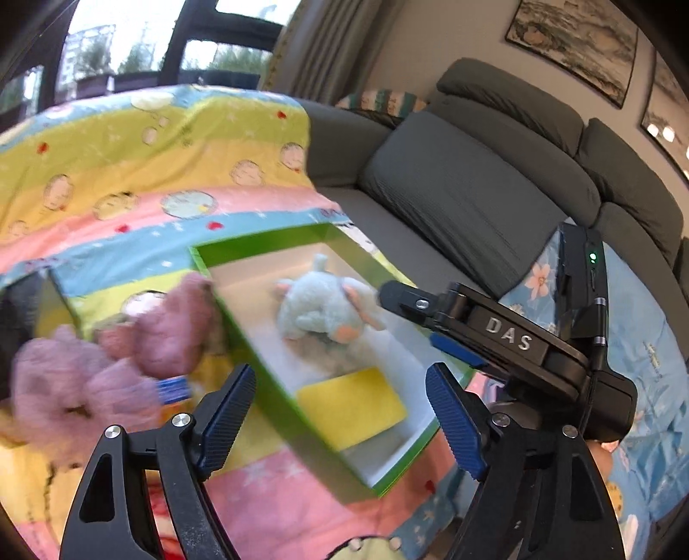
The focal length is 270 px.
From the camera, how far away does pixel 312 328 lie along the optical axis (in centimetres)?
24.8

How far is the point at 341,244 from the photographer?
0.355 meters

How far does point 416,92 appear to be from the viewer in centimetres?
90.2

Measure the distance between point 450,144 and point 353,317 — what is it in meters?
0.684

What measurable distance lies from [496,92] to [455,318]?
95.3 centimetres

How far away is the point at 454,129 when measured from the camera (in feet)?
2.129

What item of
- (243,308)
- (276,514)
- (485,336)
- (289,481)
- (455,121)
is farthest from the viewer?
(455,121)

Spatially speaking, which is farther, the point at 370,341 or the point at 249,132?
the point at 249,132

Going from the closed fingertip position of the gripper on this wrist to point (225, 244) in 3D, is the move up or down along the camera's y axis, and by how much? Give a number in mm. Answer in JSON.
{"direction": "up", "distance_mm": 87}

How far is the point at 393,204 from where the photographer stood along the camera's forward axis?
0.701 m

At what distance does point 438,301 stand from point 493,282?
0.556 m

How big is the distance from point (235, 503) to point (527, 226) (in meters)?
0.747

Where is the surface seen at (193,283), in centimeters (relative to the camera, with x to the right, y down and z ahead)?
(-11.5, -0.9, 18.2)

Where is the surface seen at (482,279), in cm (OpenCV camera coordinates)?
(34.8, -3.8, 59.2)

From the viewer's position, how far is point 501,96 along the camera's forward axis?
57.3 centimetres

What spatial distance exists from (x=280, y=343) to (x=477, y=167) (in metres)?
0.681

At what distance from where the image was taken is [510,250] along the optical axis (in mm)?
546

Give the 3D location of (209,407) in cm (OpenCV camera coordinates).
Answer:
(-4.3, 3.6, 7.3)

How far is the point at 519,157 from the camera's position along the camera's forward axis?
0.583m

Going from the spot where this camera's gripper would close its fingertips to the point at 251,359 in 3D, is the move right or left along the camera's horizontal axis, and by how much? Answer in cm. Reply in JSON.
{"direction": "left", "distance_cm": 6.6}

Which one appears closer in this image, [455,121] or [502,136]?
[502,136]

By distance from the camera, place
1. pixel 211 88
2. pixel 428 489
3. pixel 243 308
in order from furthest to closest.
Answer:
pixel 211 88
pixel 243 308
pixel 428 489

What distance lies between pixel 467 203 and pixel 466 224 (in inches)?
2.31

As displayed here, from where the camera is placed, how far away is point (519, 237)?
0.537 meters

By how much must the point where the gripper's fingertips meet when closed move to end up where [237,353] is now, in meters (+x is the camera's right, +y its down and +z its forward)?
(-0.086, 0.013, 0.074)

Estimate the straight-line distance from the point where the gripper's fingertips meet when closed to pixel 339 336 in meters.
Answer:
0.101

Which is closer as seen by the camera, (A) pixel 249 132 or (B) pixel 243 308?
(B) pixel 243 308
